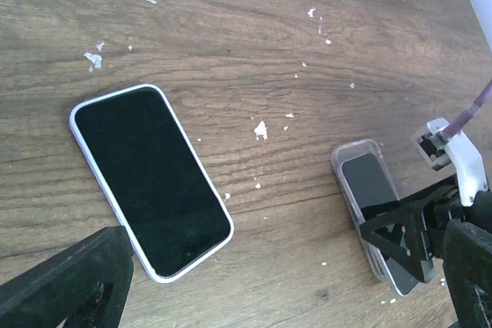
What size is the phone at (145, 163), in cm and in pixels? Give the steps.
Physical size ≈ 15.1 cm
Edge pixels: (108, 94), (198, 262)
Apparent size = sqrt((198 - 108)^2 + (262 - 94)^2) = 191 px
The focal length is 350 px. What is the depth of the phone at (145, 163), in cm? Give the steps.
Distance from the camera = focal length * physical size / apparent size = 350 * 15.1 / 191 = 27.7 cm
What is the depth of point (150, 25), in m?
0.328
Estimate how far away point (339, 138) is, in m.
0.409
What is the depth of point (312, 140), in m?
0.386
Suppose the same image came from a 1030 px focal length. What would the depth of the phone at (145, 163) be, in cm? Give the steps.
Distance from the camera = focal length * physical size / apparent size = 1030 * 15.1 / 191 = 81.4 cm
